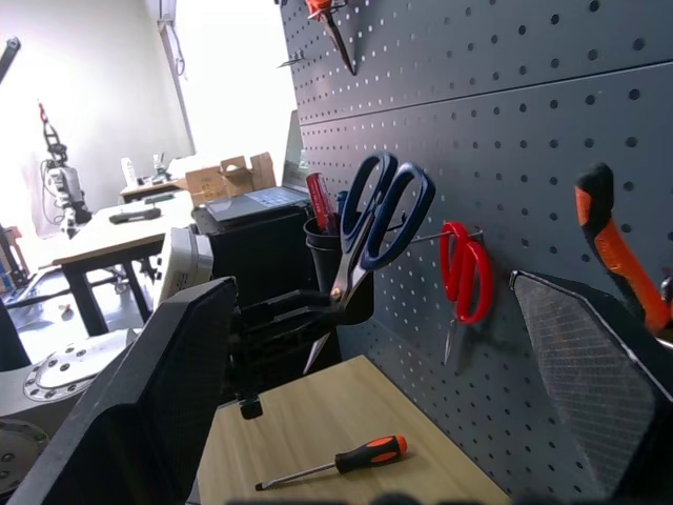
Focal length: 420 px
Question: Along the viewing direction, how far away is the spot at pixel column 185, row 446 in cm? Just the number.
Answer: 7.3

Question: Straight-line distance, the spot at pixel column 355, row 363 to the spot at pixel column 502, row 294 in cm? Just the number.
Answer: 40.1

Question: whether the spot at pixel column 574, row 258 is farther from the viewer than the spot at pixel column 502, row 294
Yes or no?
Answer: No

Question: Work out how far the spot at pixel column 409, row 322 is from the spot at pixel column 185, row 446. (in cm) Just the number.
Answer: 46.5

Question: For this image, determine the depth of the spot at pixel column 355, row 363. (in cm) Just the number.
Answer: 69.5

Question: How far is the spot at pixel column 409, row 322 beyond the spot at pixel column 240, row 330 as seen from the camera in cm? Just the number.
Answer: 24.1

